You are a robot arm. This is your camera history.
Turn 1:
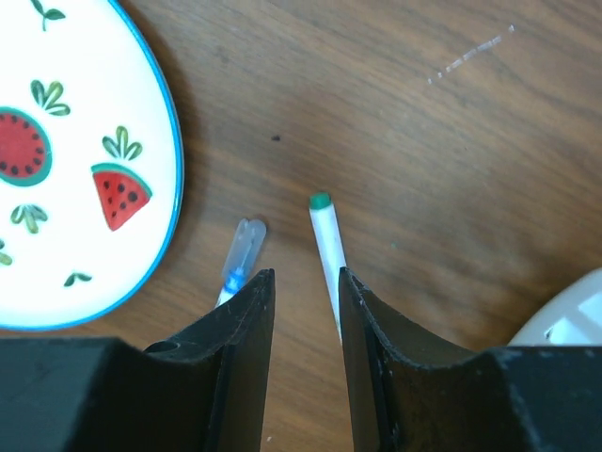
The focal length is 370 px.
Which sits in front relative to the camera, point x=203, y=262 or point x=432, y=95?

point x=432, y=95

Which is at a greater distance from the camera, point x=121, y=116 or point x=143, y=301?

point x=143, y=301

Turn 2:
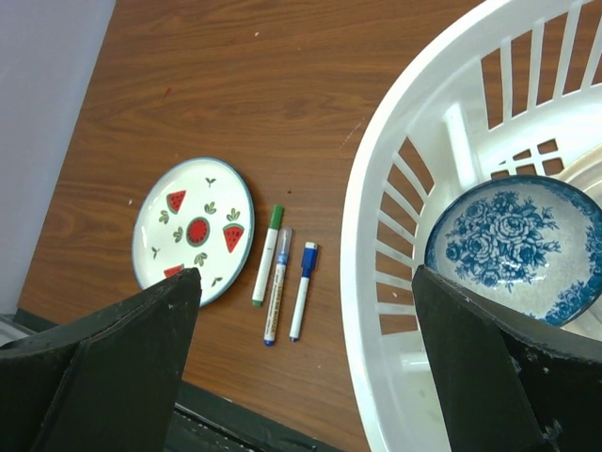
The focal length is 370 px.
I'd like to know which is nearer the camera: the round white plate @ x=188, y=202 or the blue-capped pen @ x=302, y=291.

the blue-capped pen

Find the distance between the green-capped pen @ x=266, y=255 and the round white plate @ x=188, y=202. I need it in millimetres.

156 mm

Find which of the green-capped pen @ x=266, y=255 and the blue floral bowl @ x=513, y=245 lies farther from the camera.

the green-capped pen

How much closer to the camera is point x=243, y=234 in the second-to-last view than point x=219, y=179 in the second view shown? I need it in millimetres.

288 mm

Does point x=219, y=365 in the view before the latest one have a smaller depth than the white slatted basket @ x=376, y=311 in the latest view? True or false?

true

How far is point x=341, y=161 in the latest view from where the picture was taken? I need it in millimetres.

436 mm

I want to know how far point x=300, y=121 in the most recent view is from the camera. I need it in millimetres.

475 mm

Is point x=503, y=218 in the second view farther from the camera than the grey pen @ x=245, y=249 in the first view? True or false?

true

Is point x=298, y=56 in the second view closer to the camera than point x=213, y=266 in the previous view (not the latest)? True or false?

false

